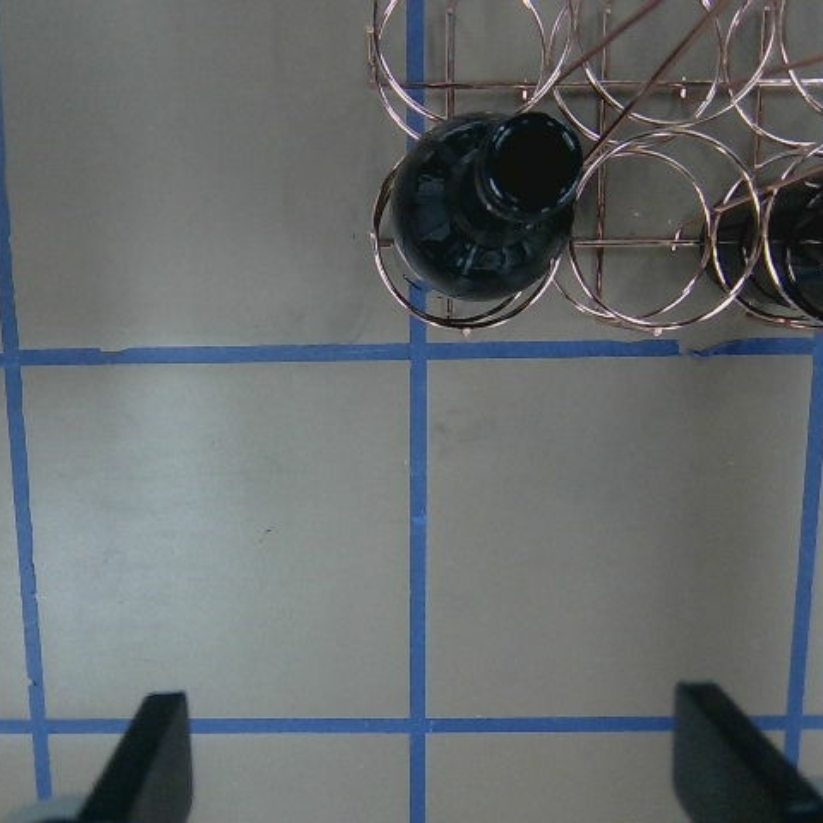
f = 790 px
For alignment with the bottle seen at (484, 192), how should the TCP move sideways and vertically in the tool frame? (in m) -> Right: 0.020m; up: 0.113m.
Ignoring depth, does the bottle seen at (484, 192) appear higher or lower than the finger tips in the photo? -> Higher.
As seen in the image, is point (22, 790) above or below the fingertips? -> Below.
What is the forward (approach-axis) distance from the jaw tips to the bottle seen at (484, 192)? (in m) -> 0.066m.
